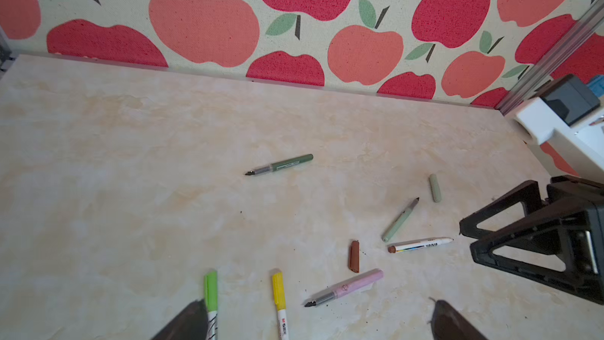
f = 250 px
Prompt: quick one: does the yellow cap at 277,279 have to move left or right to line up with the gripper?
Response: Right.

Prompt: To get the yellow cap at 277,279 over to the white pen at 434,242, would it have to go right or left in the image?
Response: Right.

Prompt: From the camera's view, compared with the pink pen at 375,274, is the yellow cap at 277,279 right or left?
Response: Left.

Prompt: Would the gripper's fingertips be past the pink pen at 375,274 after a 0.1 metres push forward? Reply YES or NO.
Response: NO.

